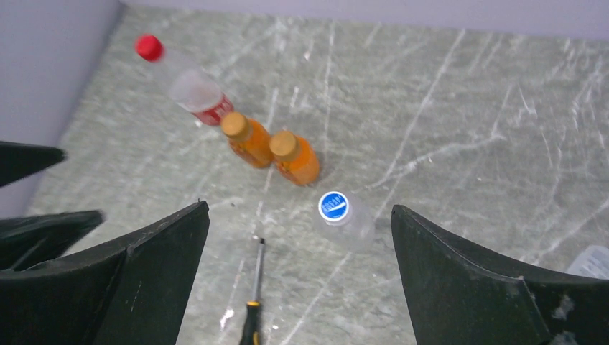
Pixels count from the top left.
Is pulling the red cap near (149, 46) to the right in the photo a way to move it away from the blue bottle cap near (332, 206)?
No.
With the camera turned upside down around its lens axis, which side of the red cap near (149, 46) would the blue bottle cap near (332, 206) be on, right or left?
Left.
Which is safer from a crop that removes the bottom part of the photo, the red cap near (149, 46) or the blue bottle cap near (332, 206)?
The red cap.
